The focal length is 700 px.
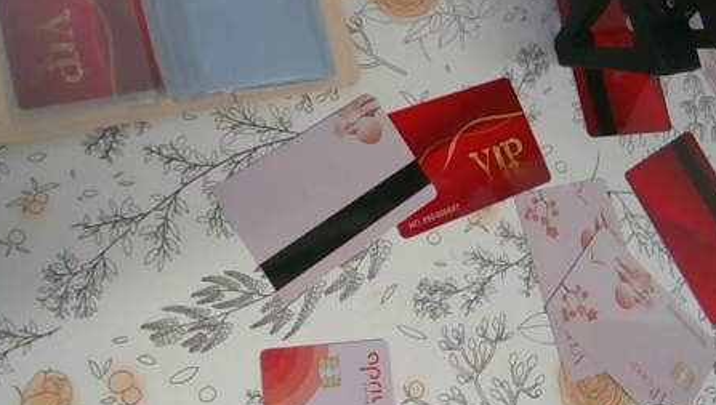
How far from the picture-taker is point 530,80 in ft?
1.131

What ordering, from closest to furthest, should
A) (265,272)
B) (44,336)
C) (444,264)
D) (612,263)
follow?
(44,336) < (265,272) < (444,264) < (612,263)

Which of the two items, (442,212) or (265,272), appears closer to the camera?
(265,272)

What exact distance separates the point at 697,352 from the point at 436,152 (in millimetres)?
161

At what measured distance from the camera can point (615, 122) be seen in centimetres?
36.0

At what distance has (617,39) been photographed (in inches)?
14.63

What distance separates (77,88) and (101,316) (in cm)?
8.6

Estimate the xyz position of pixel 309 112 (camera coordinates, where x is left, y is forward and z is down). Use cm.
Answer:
(2.1, 29.5, -3.8)

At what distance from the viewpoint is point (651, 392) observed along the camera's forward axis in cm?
33.4

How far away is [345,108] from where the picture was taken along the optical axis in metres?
0.302

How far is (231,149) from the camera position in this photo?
0.278 m

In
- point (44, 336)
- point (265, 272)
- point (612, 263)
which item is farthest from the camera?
point (612, 263)

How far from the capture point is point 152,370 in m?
0.249

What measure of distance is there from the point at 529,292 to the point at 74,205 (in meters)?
0.198

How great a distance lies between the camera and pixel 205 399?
25.4 centimetres

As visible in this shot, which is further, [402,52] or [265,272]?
[402,52]

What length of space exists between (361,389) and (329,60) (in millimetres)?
136

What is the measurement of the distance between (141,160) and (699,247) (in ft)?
0.900

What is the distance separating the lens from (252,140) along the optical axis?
282 millimetres

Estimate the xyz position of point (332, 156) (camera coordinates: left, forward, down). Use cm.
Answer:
(1.2, 29.5, -2.0)

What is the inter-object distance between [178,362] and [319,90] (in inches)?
5.02

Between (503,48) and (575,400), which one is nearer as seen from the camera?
(575,400)

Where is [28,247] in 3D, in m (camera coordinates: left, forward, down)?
(0.120, 0.239, 0.016)
